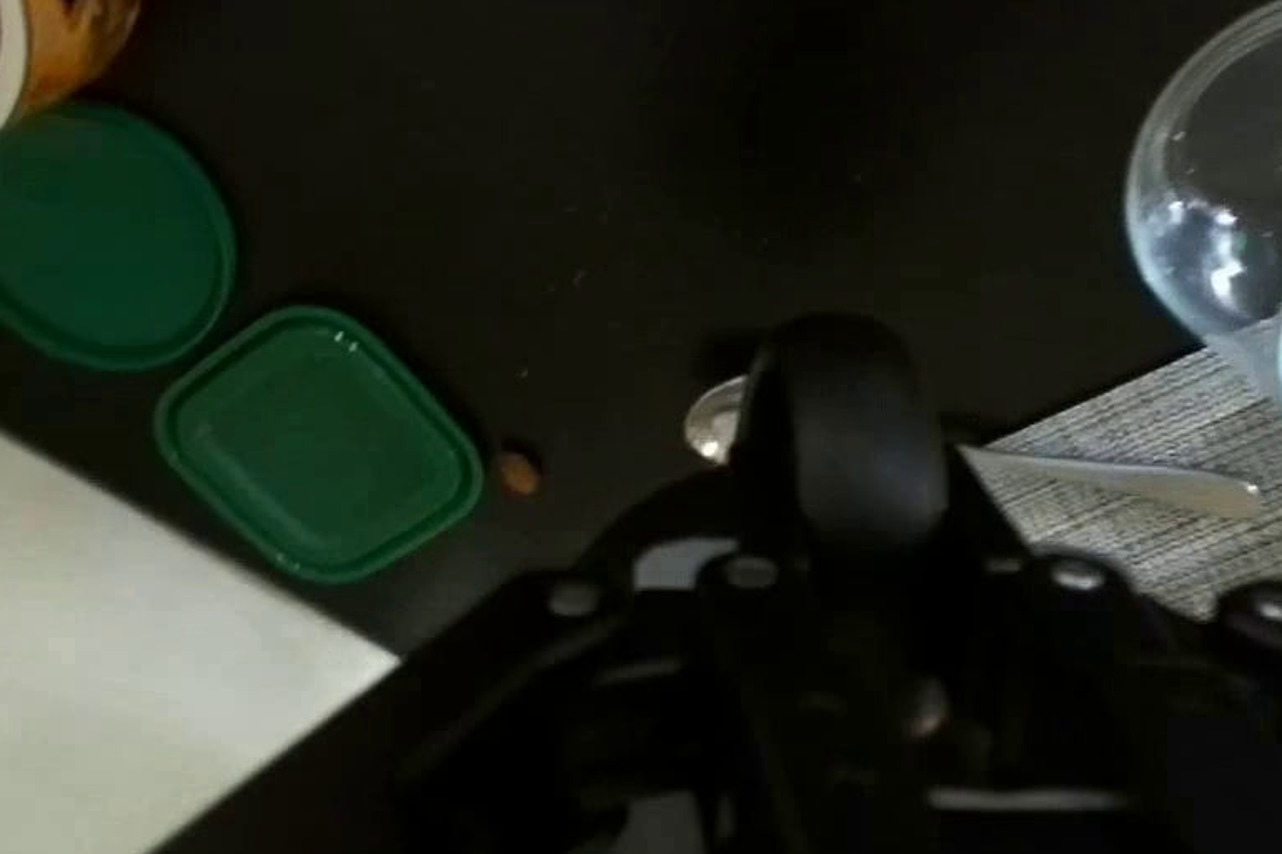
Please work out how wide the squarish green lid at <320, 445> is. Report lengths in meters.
0.09
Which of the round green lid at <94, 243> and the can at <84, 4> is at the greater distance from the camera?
round green lid
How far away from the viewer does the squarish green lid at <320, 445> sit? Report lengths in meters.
0.40
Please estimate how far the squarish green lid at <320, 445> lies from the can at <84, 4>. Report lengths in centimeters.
15
